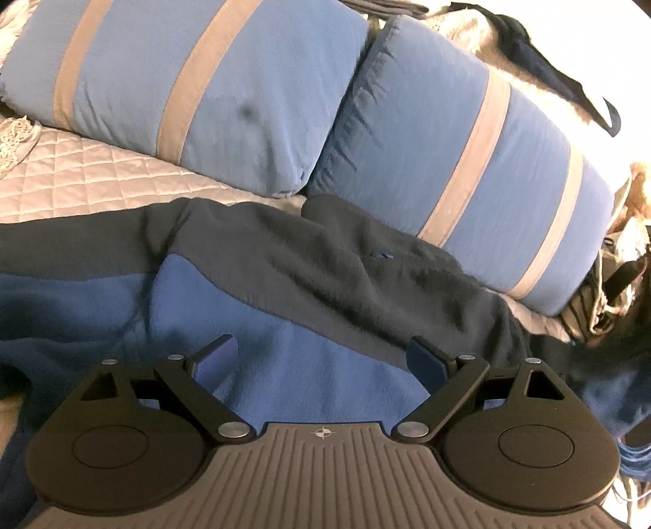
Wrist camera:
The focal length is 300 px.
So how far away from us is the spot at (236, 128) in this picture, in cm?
31.1 cm
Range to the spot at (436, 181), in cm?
35.9 cm
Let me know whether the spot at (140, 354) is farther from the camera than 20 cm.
no
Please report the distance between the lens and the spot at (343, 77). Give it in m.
0.323 m
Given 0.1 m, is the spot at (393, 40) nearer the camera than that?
no
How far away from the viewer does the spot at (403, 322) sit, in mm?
257 mm
